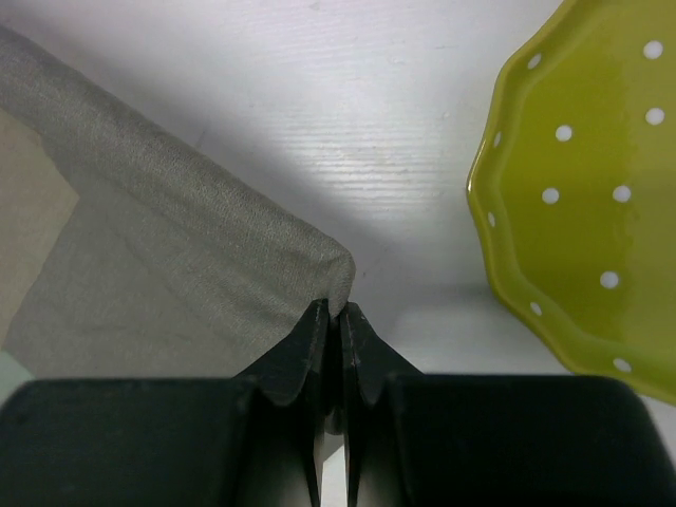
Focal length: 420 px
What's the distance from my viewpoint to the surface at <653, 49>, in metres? ~0.174 m
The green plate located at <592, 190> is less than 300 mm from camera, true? yep
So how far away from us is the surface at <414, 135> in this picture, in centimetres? ~20.7 cm
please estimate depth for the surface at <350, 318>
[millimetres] ~123 mm
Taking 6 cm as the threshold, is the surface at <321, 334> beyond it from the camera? yep
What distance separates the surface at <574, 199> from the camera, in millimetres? ~187 mm
